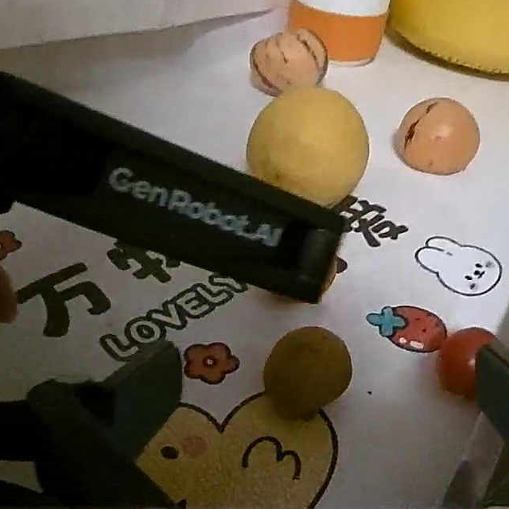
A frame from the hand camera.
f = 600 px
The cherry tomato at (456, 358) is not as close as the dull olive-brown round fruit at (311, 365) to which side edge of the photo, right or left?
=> left
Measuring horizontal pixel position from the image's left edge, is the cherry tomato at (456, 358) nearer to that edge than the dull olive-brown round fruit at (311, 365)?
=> no
